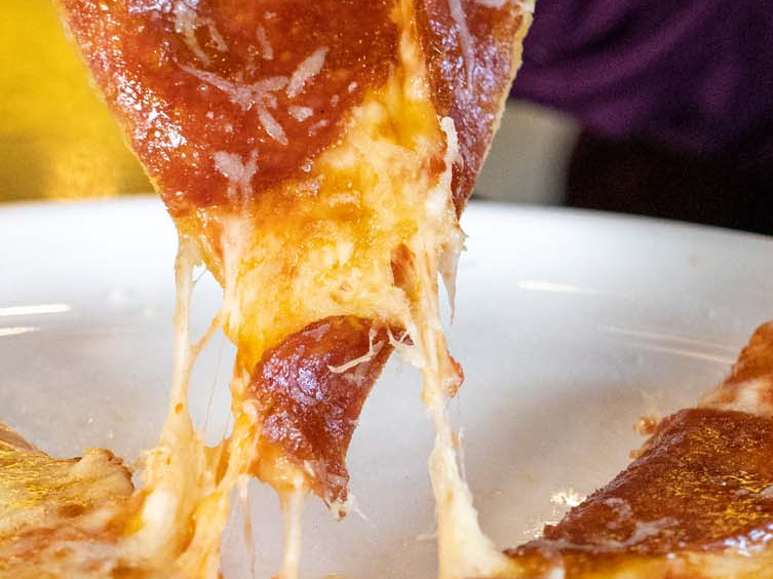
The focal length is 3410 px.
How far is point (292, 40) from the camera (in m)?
0.481
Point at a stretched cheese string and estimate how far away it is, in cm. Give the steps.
Position in the image: (446, 445)
Edges: (420, 273), (466, 578)
Span in the image = √((466 − 420)² + (578 − 273)²) = 308 px
Physical span ≈ 4.2 cm
Distance = focal length × physical span ÷ span in the image = 3410 × 4.2 ÷ 308 = 46.5 cm
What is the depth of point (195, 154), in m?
0.481
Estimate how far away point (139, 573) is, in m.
0.465
